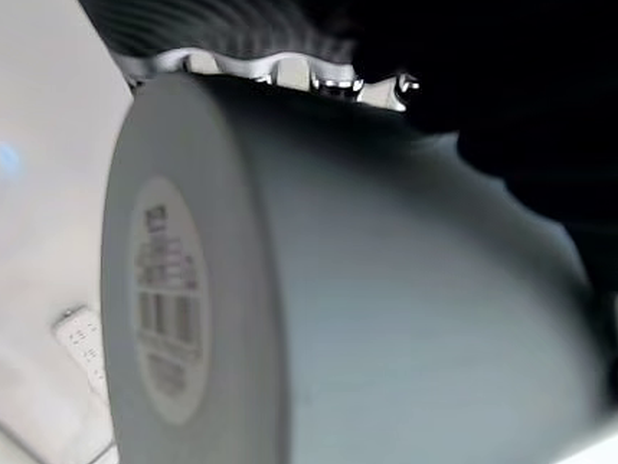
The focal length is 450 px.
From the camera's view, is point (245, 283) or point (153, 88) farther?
point (153, 88)

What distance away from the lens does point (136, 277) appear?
94 mm

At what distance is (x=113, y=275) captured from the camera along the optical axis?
0.345 ft

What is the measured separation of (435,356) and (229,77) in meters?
0.055

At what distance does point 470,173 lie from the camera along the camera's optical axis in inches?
3.13

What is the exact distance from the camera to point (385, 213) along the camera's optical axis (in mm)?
67

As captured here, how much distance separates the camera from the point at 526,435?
7.4cm

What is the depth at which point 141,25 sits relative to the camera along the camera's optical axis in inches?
3.03

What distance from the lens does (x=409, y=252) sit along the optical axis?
0.067m

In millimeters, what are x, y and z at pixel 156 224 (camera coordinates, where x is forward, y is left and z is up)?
(85, 28, 1)

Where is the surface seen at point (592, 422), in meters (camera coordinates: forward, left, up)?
(0.082, -0.056, -0.038)

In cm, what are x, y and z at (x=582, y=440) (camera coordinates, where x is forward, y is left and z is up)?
(8.3, -5.5, -4.2)

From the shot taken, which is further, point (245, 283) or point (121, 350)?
point (121, 350)

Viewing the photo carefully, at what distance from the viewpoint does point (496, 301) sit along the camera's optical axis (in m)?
0.071

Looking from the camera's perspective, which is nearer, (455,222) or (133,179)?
(455,222)

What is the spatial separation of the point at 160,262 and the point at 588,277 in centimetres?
7.7

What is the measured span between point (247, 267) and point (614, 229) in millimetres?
50

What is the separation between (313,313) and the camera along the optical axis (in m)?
0.058

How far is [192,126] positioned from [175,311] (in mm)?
32

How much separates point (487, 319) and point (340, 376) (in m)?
0.028

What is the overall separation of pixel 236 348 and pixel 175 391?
0.081 ft
